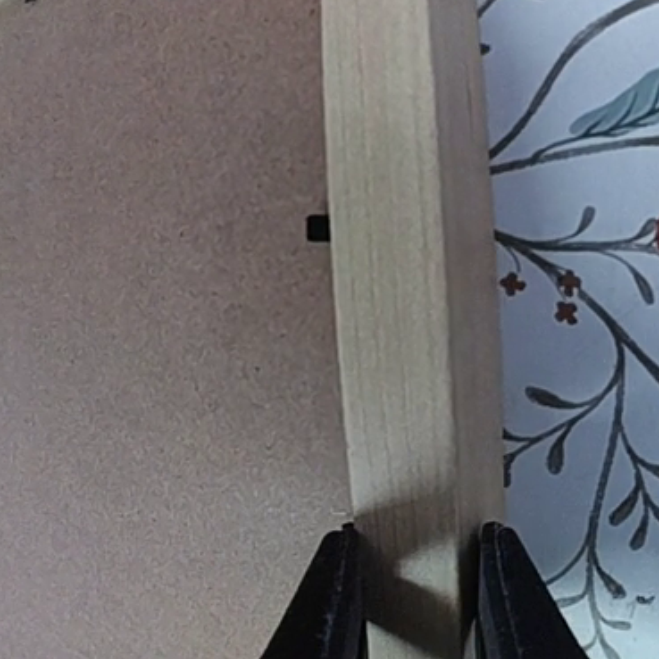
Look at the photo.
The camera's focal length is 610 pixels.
The fingertips would come level with the brown backing board at (91,395) after a forward move of 4.5 centimeters.
For the fingers to line up with the brown backing board at (91,395), the hand should shift 8.2 centimeters to the left.
